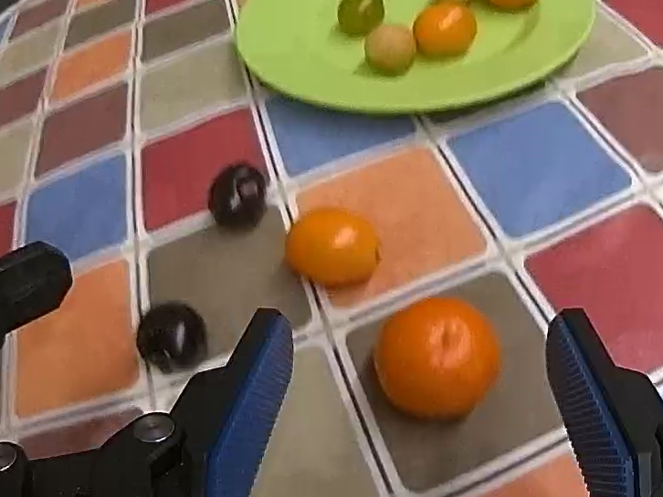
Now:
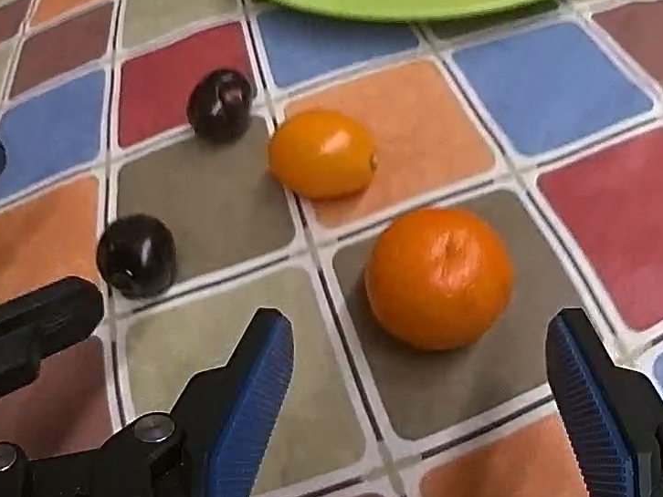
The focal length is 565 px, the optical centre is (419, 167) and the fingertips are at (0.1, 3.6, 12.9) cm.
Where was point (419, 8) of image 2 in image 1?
[417, 101]
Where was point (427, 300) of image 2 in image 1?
[427, 379]
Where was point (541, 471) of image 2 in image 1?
out of view
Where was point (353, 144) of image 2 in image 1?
[359, 239]
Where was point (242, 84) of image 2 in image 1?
[256, 177]
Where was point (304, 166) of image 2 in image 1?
[317, 258]
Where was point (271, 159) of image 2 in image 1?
[287, 249]
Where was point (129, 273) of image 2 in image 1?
[166, 353]
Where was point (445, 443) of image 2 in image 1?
[447, 494]
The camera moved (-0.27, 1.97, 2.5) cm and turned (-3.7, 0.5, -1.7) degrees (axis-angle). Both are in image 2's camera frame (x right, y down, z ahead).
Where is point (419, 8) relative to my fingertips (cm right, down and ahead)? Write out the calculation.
Match in image 1: (417, 101)
Lens distortion: too large to triangulate
Depth by eye ≈ 23.9 cm
Right of the camera ≈ 0.0 cm
Down from the camera ≈ -6.9 cm
From the fingertips = (right, down, depth) − fingertips = (0.0, -6.9, 23.9) − (0.1, 3.6, 12.9) = (-0.1, -10.5, 11.0) cm
Would the fingertips close on that exact spot? no
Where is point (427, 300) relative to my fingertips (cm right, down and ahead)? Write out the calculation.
Match in image 1: (427, 379)
Lens distortion: too large to triangulate
Depth by eye ≈ 14.1 cm
Right of the camera = (x − centre x) × depth ÷ focal length = (427 − 419) × 14.1 ÷ 565 = 0.2 cm
Down from the camera = (y − centre y) × depth ÷ focal length = (300 − 167) × 14.1 ÷ 565 = 3.3 cm
From the fingertips = (right, down, depth) − fingertips = (0.2, 3.3, 14.1) − (0.1, 3.6, 12.9) = (0.1, -0.3, 1.2) cm
Would the fingertips close on that exact spot? maybe
